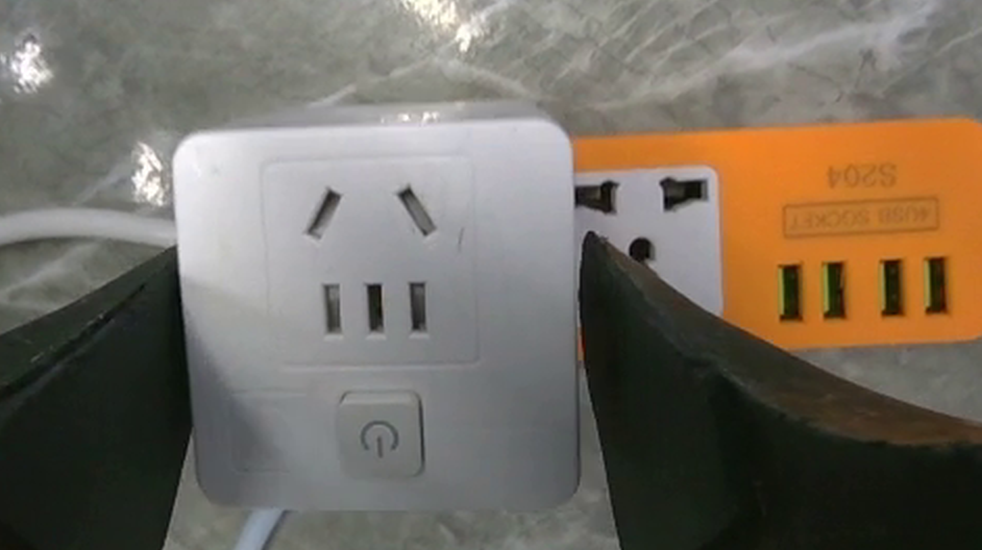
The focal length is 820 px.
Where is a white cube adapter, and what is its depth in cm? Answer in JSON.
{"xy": [380, 255], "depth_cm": 12.0}
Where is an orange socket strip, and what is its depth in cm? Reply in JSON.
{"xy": [862, 232], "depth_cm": 17.5}
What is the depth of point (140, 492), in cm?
11.3
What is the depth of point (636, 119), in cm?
20.8
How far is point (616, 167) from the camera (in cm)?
17.3
